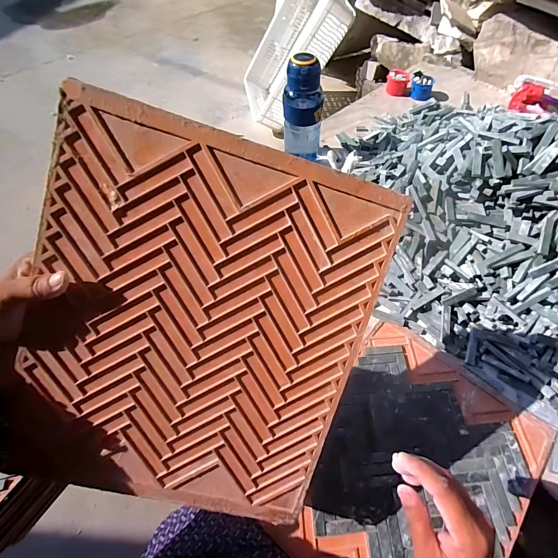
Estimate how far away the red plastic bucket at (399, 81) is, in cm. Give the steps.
Edge pixels: (397, 69), (397, 96)
Actual size ≈ 8.3 cm
Apparent size = 96 - 69 = 27 px
Focal length ≈ 330 px
Depth = focal length × actual size / apparent size = 330 × 8.3 / 27 = 101.4 cm
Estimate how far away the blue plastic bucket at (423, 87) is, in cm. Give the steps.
Edge pixels: (421, 73), (421, 101)
Actual size ≈ 8.4 cm
Apparent size = 101 - 73 = 28 px
Depth = focal length × actual size / apparent size = 330 × 8.4 / 28 = 99.0 cm
